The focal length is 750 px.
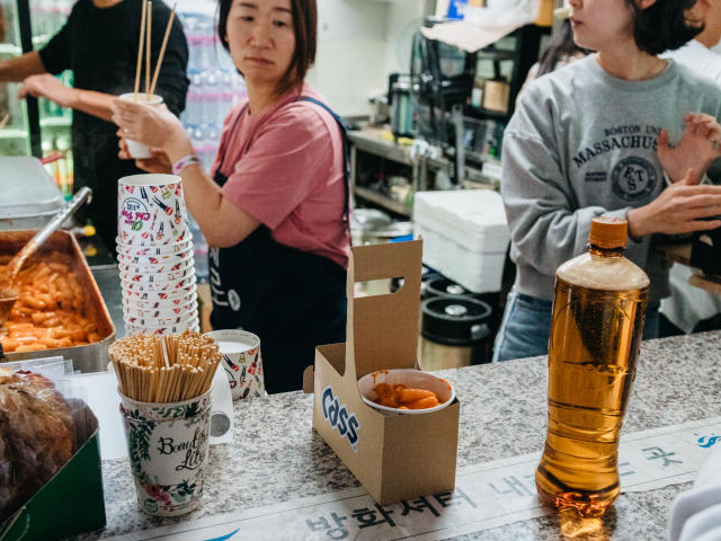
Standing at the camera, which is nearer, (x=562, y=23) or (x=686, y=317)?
(x=686, y=317)

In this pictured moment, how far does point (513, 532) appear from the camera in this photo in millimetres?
902

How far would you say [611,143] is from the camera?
1.70 m

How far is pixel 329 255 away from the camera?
1940mm

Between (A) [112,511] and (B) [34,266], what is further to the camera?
(B) [34,266]

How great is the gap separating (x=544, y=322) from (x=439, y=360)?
1624mm

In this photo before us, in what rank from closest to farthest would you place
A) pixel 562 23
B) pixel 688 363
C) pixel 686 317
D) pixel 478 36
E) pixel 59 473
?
1. pixel 59 473
2. pixel 688 363
3. pixel 686 317
4. pixel 562 23
5. pixel 478 36

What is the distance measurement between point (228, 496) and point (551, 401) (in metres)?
0.43

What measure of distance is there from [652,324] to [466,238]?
1501mm

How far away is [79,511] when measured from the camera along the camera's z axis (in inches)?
33.6

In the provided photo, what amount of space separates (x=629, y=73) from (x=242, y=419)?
1.19 meters

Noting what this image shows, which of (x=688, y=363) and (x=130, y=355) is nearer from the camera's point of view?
(x=130, y=355)

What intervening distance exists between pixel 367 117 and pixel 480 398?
5.13 meters

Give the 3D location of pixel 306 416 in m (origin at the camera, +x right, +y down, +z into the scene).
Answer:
(-0.08, 0.23, 1.18)

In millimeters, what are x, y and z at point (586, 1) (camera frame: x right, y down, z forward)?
(498, -591, 1663)

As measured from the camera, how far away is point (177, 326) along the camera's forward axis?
1300 mm

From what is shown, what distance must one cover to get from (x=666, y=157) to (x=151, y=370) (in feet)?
4.30

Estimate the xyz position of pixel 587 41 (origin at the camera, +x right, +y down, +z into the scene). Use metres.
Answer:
(0.51, -0.52, 1.70)

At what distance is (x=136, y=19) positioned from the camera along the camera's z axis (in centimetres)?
300

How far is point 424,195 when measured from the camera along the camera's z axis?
3.81m

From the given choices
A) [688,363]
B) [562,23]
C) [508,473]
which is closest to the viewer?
[508,473]

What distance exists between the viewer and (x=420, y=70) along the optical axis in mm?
4378

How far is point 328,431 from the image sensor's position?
1078 millimetres
